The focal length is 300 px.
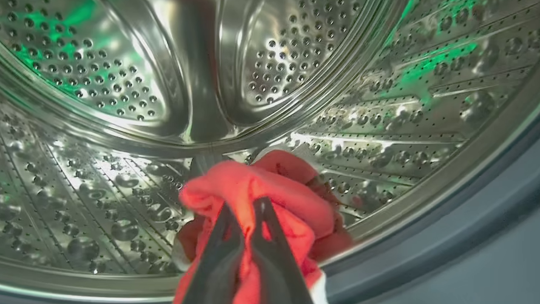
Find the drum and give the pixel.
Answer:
(39, 95)

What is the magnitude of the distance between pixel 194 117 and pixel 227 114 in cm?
4.4

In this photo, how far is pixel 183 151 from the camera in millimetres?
378

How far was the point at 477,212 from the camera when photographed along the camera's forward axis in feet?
0.447

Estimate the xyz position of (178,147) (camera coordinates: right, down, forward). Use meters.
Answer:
(-0.119, -0.005, 0.378)

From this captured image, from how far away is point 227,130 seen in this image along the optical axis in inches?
15.97

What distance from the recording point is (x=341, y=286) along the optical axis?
15.8 centimetres

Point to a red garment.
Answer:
(295, 185)

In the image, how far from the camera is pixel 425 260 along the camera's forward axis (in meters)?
0.145

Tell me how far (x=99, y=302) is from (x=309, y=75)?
0.335 meters

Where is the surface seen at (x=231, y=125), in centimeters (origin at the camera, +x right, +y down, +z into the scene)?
(-5.2, -3.5, 40.5)

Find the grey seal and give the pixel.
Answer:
[465,283]

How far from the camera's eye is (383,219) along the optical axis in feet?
0.563

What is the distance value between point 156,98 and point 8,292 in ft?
0.876

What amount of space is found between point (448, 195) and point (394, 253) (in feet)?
0.130

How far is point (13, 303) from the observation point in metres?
0.129

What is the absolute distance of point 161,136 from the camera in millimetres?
370
